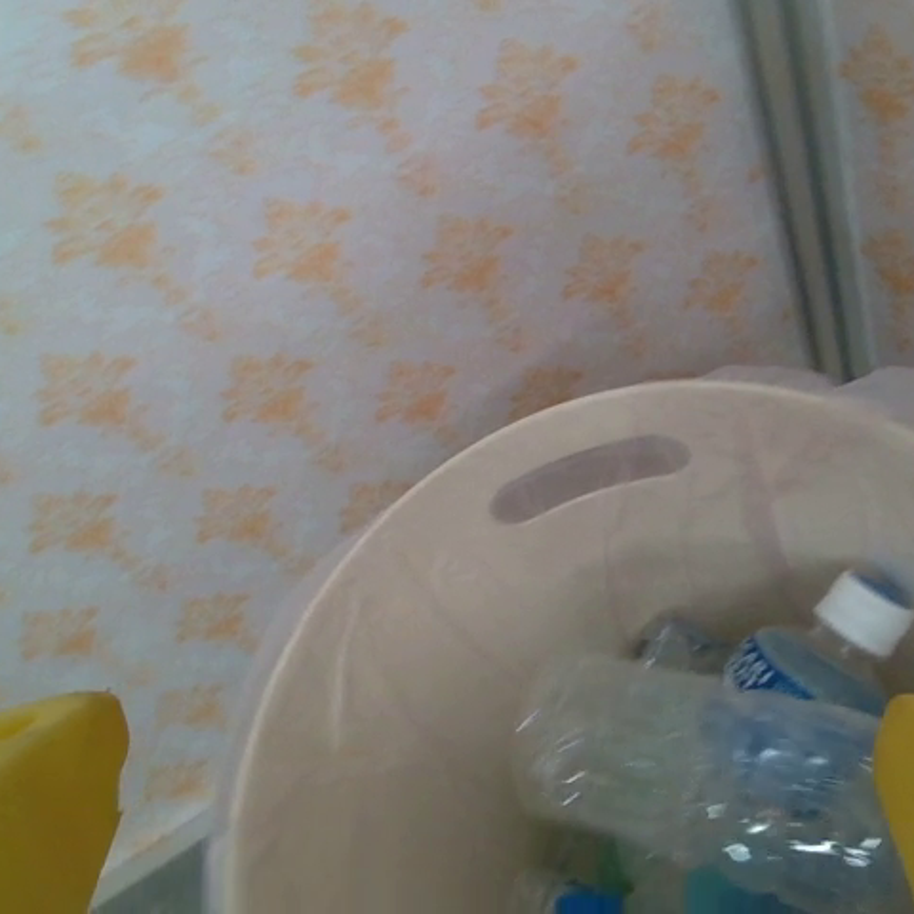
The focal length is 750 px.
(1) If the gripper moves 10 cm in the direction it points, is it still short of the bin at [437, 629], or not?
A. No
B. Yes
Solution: B. Yes
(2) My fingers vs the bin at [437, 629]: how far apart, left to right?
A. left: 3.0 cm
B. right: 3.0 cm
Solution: A. left: 3.0 cm
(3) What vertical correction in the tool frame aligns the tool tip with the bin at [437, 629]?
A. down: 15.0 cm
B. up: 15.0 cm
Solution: A. down: 15.0 cm
